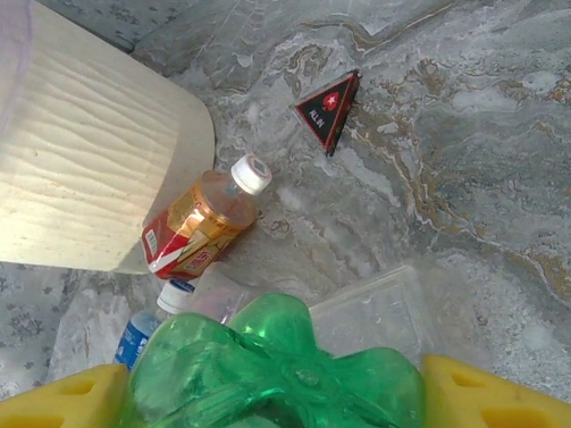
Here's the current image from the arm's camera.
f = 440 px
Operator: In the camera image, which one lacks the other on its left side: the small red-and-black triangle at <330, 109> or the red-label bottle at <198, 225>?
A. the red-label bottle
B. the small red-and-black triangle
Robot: A
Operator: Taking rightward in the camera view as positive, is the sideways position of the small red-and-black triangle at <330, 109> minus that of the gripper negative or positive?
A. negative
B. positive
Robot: B
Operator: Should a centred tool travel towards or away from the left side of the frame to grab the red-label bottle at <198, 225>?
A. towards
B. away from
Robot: A
